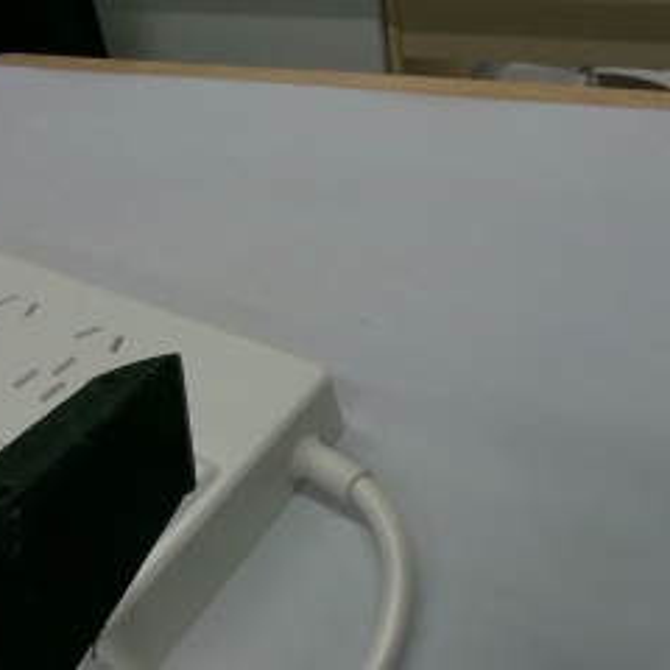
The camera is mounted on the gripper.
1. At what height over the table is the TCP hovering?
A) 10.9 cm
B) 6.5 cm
B
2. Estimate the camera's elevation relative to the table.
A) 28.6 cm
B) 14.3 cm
B
